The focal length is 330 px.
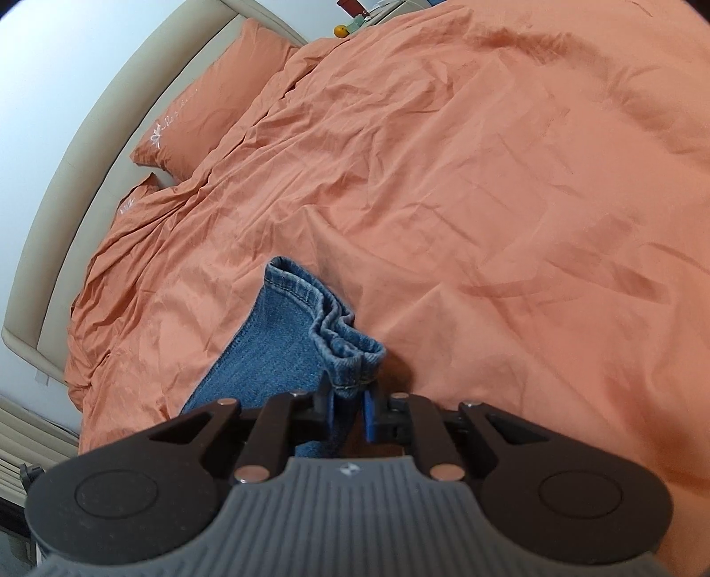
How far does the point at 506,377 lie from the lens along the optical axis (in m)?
0.11

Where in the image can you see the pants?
(306,337)

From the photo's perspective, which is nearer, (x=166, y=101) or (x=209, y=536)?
(x=209, y=536)

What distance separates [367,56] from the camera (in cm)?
41.0

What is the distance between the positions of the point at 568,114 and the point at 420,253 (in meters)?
0.13

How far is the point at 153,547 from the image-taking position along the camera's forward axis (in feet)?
0.11

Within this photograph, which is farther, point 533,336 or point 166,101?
point 166,101

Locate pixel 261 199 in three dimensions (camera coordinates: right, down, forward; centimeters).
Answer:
(-11.8, -12.8, 41.3)

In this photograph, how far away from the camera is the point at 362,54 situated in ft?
1.44

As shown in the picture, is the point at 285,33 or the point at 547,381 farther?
the point at 285,33

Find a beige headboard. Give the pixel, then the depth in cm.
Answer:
[89,147], 95.4 cm

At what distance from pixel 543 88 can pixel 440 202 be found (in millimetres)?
122

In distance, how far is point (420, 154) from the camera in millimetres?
230

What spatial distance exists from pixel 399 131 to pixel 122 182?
1.32 metres

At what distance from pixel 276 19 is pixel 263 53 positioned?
0.34 meters

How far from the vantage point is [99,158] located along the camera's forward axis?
1.00m

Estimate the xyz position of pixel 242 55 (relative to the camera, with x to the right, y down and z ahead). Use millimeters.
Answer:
(-389, -868, 912)

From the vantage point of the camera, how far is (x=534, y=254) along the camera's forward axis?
0.440ft

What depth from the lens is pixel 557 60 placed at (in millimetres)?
164
